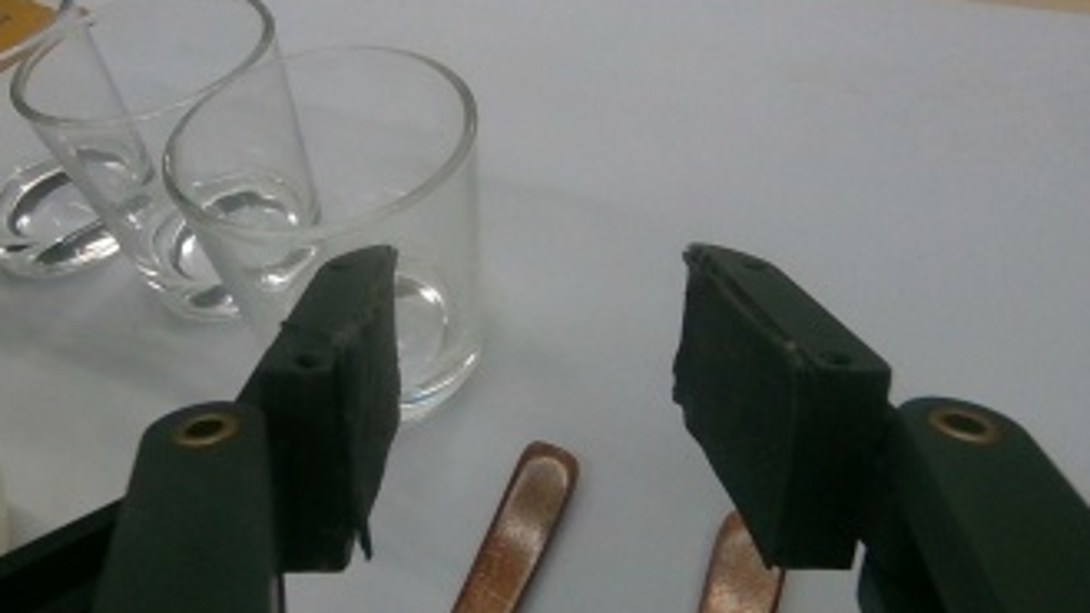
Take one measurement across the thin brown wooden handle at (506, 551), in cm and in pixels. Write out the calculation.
True size ≈ 1.4 cm
Opposite edges: (486, 542), (537, 565)
Size in the image = √((537 − 486)² + (565 − 542)²) = 56 px
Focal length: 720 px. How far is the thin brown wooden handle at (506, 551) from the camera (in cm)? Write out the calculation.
Depth = focal length × true size ÷ size in the image = 720 × 1.4 ÷ 56 = 18.0 cm
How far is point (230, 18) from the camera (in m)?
0.225
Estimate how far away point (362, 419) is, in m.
0.081
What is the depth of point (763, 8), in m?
0.353
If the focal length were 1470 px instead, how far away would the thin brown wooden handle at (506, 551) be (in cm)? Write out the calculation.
Depth = focal length × true size ÷ size in the image = 1470 × 1.4 ÷ 56 = 36.8 cm
